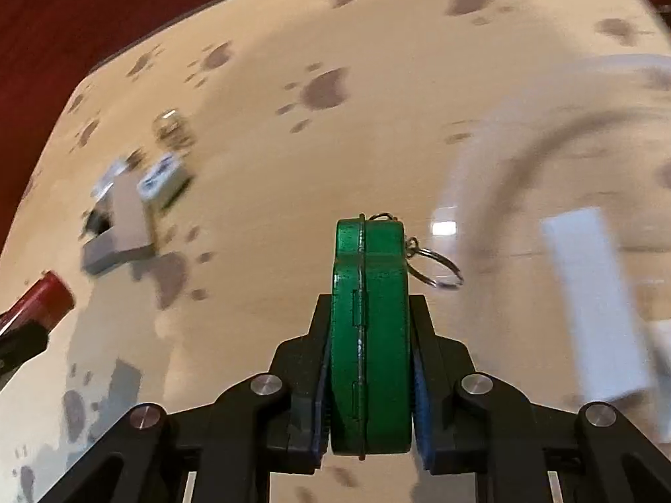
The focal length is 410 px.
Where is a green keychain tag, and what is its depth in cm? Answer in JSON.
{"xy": [371, 289], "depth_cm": 10.2}
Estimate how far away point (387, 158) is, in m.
0.251
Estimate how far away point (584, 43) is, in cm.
24.9
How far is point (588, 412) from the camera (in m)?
0.066
